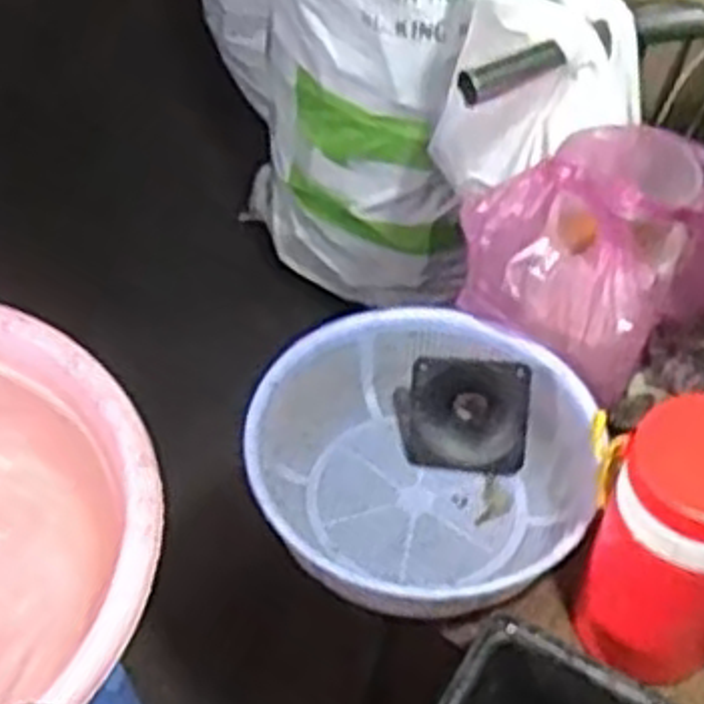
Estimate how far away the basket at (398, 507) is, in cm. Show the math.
Opposite edges: (243, 462), (598, 462)
Actual span: about 27.2 cm
Span in pixels = 598 - 243 = 355 px
Focal length: about 1160 px
Depth = focal length * actual span / span in pixels = 1160 * 27.2 / 355 = 88.9 cm
